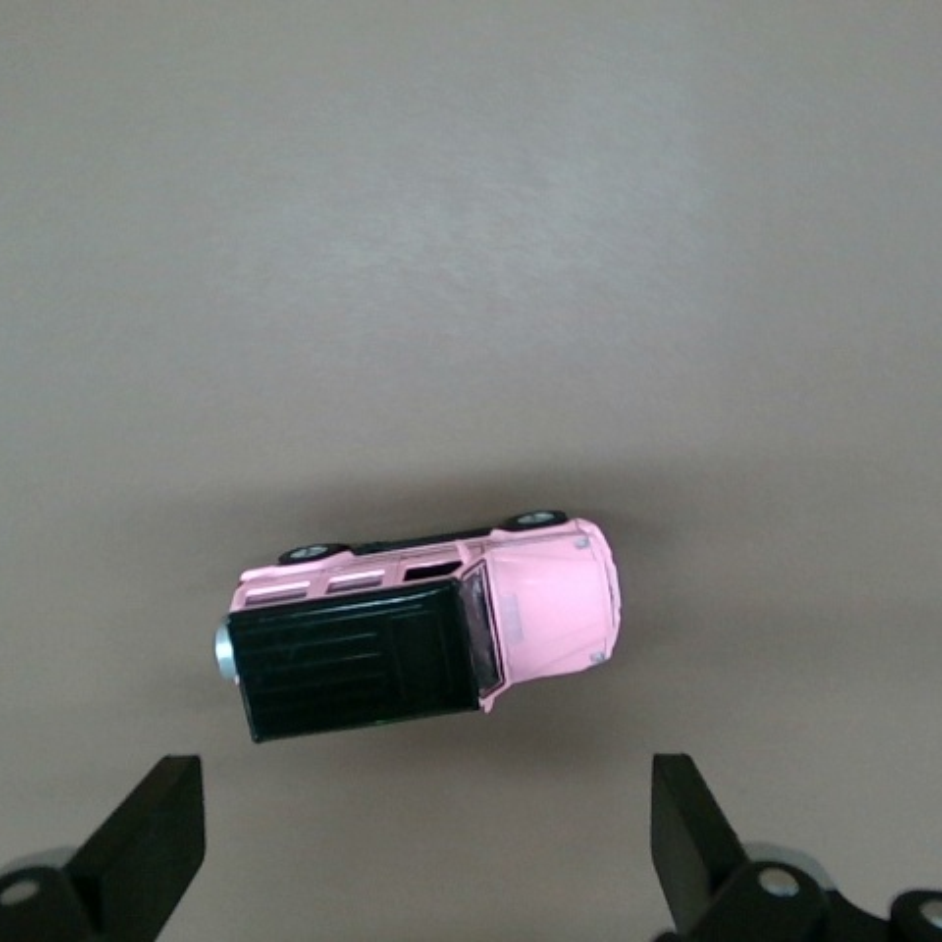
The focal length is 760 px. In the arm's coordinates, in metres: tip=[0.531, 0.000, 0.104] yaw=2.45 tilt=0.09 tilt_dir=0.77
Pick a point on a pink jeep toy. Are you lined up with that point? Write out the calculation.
Pink jeep toy: pixel (420, 632)
Going straight down, the gripper lands at: (444, 649)
Error right in the image ~ -0.007 m
Error up in the image ~ 0.005 m
Image right, in the arm's axes = (cos(yaw), sin(yaw)) = (cos(2.45), sin(2.45)) = (-0.770, 0.638)
Image up, in the arm's axes = (-sin(yaw), cos(yaw)) = (-0.638, -0.770)
Move = error right * image right + error up * image up = -0.007 * (-0.770, 0.638) + 0.005 * (-0.638, -0.770) = (0.002, -0.008) m
New position = tip + move = (0.531, 0.000) + (0.002, -0.008) = (0.533, -0.008) m
Length of the move = sqrt(0.002**2 + (-0.008)**2) = 0.008 m
Lined up (within 0.02 m)? 0.008 < 0.02, so yes
